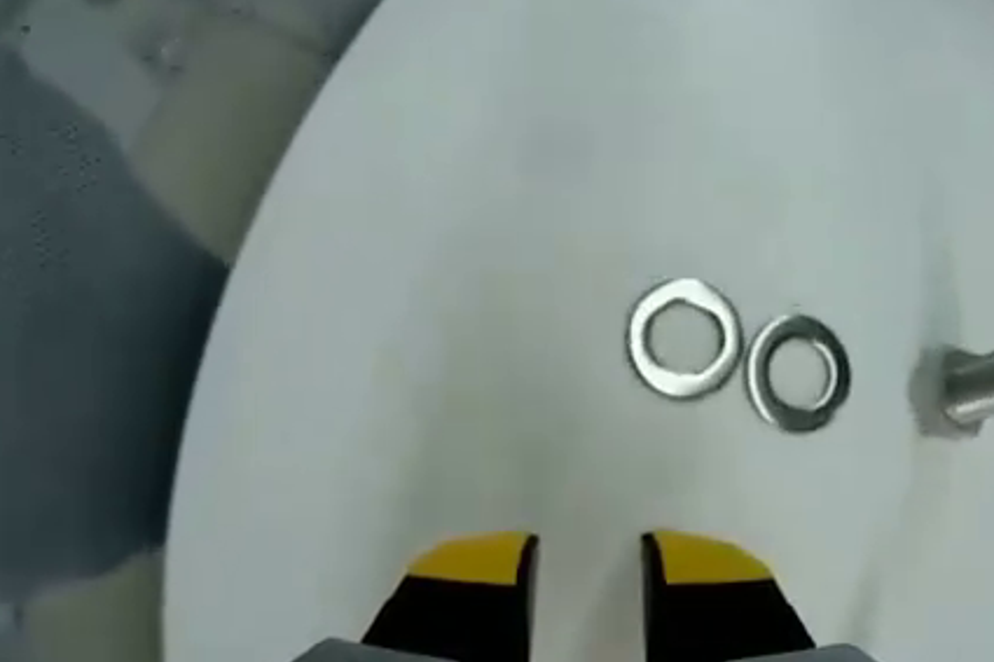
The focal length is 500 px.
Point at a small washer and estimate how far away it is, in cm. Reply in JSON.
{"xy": [681, 387], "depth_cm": 13.8}
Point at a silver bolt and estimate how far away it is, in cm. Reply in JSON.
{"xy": [983, 394], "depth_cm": 10.5}
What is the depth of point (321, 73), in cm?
19.9
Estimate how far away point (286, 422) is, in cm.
14.0
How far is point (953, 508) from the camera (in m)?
0.12
